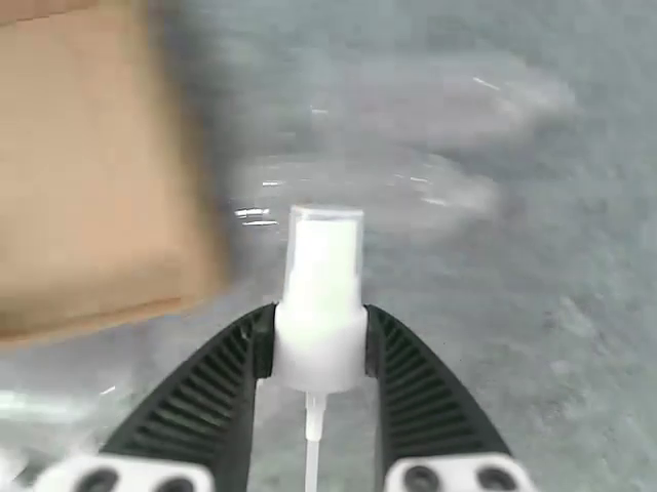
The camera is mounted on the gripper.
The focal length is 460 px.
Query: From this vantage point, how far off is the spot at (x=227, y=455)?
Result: 8.3 cm or so.
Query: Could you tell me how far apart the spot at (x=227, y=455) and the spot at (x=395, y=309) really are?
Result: It's about 15.8 cm.
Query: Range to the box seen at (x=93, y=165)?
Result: Roughly 23.1 cm.
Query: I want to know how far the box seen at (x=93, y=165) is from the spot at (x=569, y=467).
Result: Approximately 28.4 cm.
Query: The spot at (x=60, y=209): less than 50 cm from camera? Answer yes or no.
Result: yes
